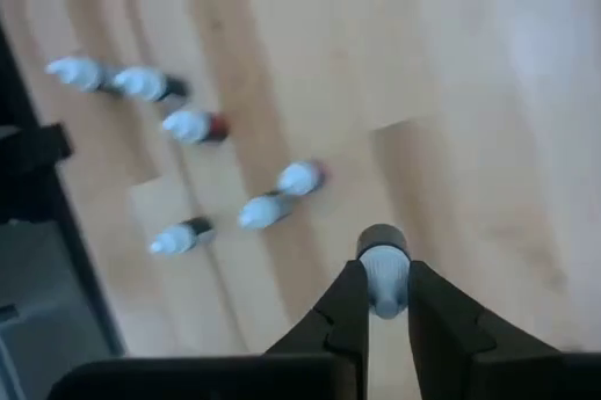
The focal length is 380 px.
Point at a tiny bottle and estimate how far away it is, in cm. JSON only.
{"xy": [143, 82], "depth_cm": 20.9}
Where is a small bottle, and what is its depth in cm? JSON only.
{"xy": [192, 232], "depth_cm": 23.7}
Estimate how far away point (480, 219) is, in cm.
22.4
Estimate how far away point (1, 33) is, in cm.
26.9
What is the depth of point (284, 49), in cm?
23.1
